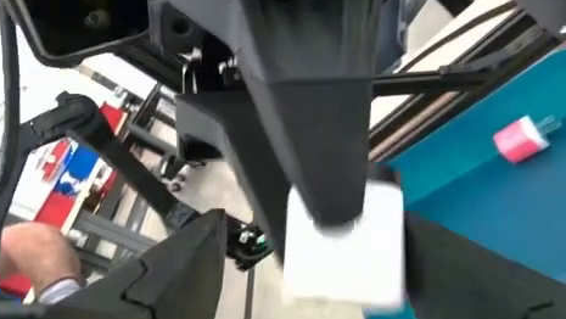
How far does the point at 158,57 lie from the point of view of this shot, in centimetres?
I'd say 45 centimetres.

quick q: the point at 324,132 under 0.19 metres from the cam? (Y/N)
Y

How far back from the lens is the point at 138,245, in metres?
It's roughly 3.27 metres from the lens.

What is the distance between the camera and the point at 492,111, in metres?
It's roughly 0.39 metres from the lens.

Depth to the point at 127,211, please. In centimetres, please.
395 centimetres or so.

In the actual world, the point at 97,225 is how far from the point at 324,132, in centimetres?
Looks like 350 centimetres.

